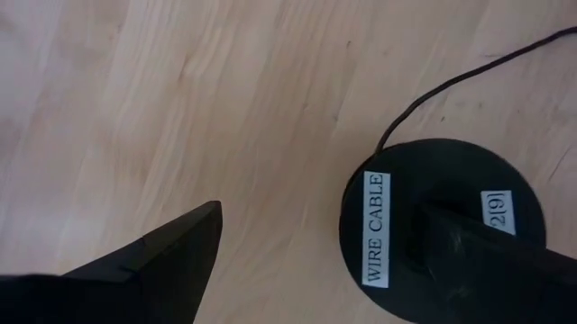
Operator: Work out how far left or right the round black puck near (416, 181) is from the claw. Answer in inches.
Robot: right: 1.4
